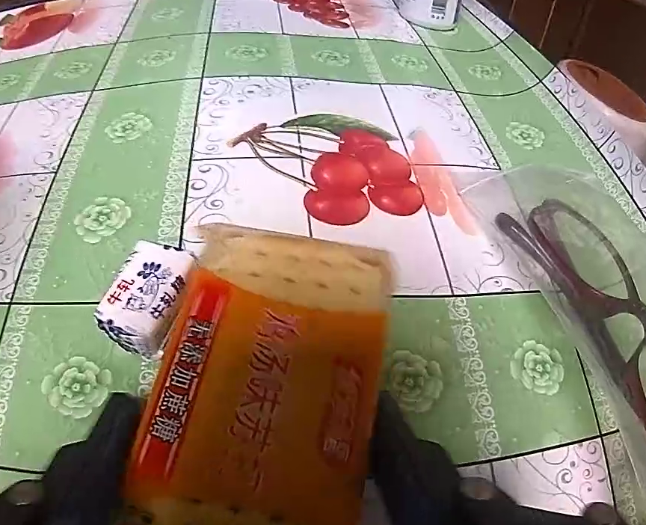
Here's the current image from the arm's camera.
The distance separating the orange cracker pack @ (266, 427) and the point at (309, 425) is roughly one centimetre.
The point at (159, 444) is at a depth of nine centimetres.
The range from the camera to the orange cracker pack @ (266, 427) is ten centimetres.
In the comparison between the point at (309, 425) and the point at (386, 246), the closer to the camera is the point at (309, 425).
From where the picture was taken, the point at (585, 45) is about ninety-three centimetres away.
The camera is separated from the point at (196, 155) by eighteen centimetres.
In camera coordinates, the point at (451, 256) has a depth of seventeen centimetres.
